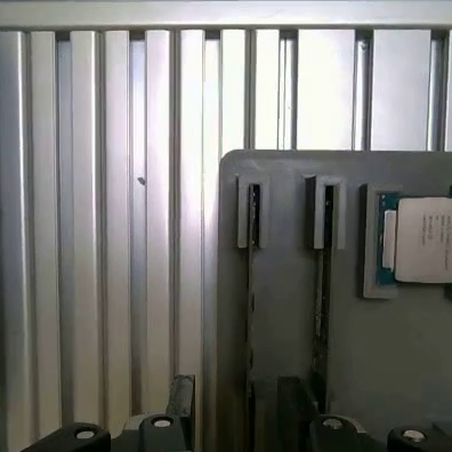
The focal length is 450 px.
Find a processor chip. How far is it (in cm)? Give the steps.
Pixel: (434, 243)
Opposite edges: (434, 198), (434, 282)
Size in pixels = 282 - 198 = 84 px
Real size ≈ 4.2 cm
Depth = focal length × real size / size in pixels = 450 × 4.2 / 84 = 22.5 cm
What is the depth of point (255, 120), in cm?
24.3
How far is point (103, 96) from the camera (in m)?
0.246
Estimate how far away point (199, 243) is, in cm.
24.9
